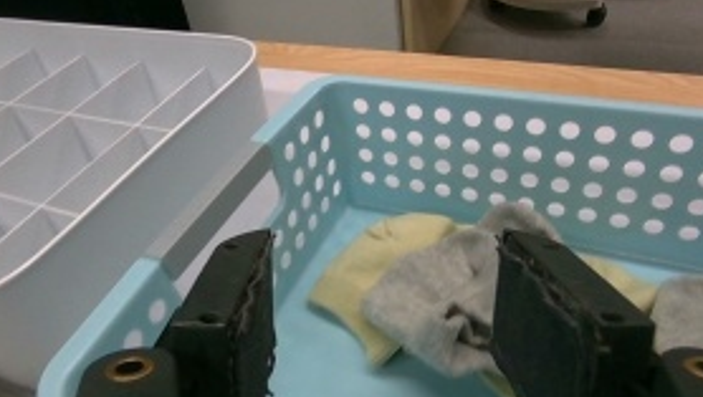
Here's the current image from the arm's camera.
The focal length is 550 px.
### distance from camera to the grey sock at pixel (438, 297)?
~0.237 meters.

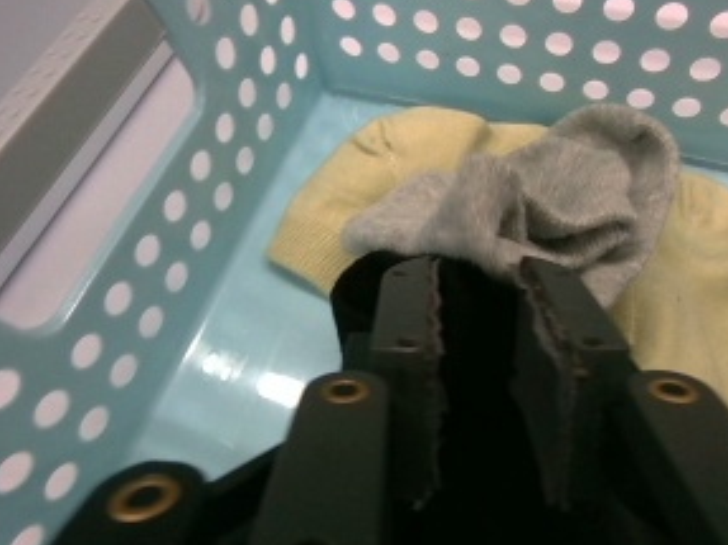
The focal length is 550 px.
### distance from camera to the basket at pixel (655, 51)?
~0.156 meters.

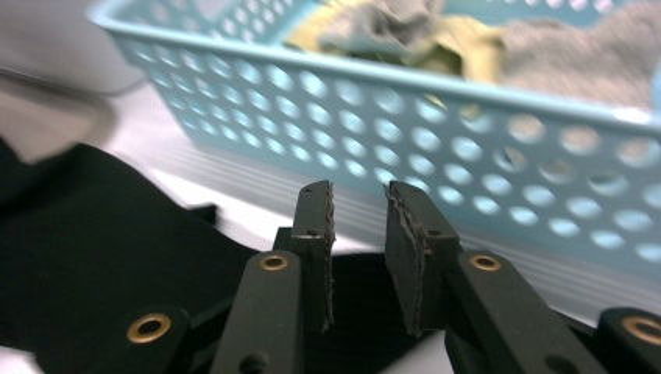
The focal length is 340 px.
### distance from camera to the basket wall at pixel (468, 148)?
~0.123 meters.

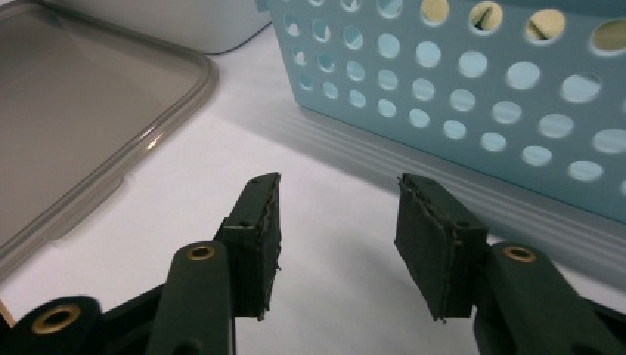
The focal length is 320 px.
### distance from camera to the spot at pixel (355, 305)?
~0.115 meters.

